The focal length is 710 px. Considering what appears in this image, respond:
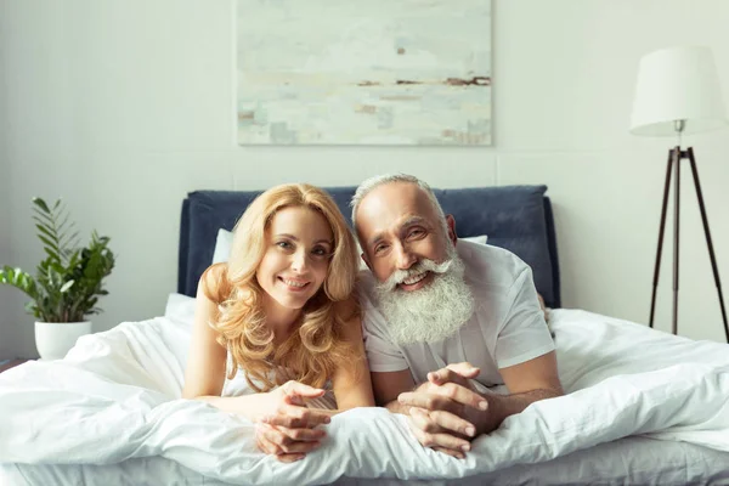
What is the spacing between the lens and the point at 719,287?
333 cm

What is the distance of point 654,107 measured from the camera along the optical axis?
3.22 metres

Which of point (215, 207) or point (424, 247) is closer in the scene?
point (424, 247)

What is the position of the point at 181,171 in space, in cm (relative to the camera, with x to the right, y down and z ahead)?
(-92, -36, 359)

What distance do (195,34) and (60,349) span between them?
167 cm

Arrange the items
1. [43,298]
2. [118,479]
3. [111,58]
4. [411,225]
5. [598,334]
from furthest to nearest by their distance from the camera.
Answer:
[111,58], [43,298], [598,334], [411,225], [118,479]

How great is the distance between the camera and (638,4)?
12.1 feet

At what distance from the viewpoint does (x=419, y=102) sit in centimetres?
362

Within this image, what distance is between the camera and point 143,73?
3576 millimetres

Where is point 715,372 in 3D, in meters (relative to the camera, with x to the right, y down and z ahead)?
(0.75, 0.28, 1.52)

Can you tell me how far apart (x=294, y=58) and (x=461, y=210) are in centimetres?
114

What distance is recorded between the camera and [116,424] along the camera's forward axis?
130 cm

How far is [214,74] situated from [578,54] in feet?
6.16

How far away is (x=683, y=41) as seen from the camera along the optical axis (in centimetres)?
368

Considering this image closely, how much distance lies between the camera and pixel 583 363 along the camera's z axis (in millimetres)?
2082

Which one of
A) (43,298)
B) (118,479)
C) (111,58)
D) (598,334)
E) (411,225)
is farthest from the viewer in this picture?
(111,58)

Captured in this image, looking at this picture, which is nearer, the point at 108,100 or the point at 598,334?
the point at 598,334

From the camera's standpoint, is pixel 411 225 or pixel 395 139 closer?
pixel 411 225

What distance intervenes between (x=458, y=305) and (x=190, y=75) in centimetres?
237

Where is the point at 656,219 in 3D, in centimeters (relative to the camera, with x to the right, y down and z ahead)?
(152, -12, 371)

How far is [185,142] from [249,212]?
6.28 feet

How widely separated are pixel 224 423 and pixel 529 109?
9.19 ft

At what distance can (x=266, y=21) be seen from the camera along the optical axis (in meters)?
3.57
